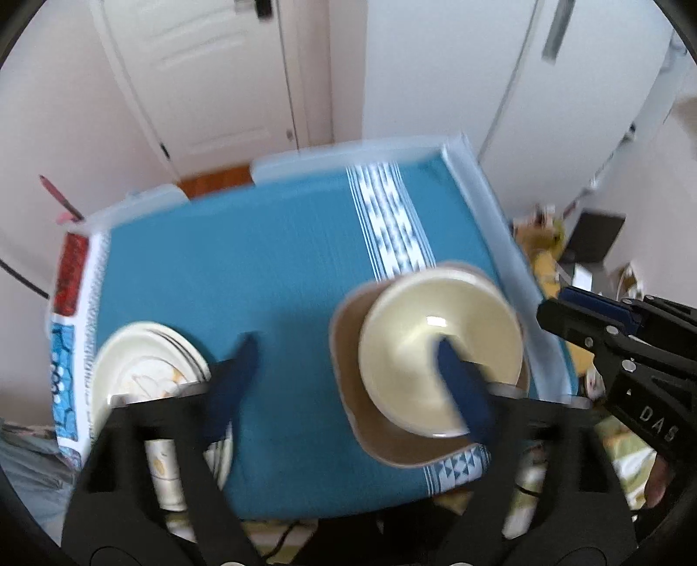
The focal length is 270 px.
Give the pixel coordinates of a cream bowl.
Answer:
[414, 331]

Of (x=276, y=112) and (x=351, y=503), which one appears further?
(x=276, y=112)

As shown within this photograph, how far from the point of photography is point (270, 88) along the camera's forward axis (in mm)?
929

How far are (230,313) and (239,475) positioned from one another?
0.186 m

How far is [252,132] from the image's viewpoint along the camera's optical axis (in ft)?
3.711

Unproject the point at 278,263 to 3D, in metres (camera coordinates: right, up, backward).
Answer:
(-0.080, 0.012, -0.315)

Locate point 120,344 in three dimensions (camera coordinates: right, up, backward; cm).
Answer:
(-26.0, -8.2, -22.0)

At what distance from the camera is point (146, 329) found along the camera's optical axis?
0.235 m

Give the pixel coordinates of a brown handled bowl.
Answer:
(384,449)

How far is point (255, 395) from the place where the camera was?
0.248 metres

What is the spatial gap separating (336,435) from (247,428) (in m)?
0.093

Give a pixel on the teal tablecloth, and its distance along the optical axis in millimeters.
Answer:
(218,270), 309 millimeters

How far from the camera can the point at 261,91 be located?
3.067ft

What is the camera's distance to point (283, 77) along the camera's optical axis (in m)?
0.895

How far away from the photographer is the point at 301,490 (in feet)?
0.667

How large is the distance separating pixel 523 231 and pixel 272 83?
1173 millimetres

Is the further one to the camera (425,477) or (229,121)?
(229,121)

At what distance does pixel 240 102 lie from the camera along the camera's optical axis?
957 millimetres

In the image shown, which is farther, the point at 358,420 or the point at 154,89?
the point at 154,89

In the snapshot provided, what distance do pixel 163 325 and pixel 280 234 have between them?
0.637ft
